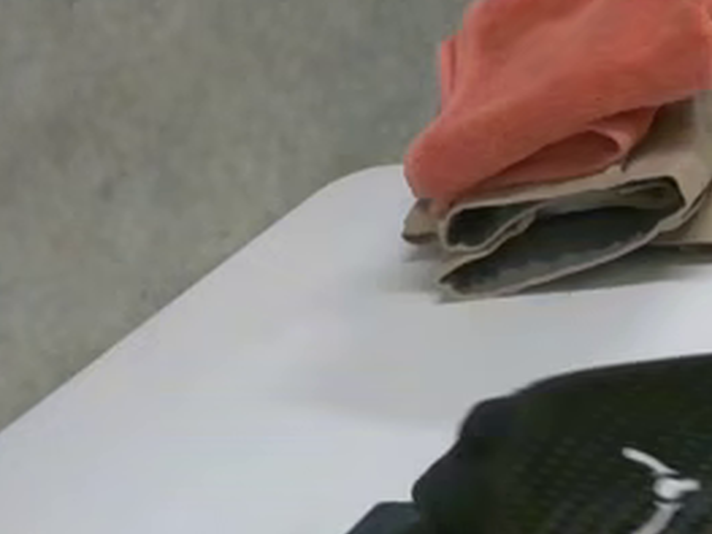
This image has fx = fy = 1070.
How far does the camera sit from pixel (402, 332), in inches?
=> Roughly 26.3 in.
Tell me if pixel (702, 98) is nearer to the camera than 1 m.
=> Yep.
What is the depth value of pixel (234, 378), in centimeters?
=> I'd estimate 71.0 cm.
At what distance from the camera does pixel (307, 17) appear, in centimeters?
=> The camera is 102.0 cm from pixel (307, 17).
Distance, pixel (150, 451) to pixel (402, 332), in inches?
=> Roughly 6.4 in.
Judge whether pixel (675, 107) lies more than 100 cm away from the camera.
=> Nope.
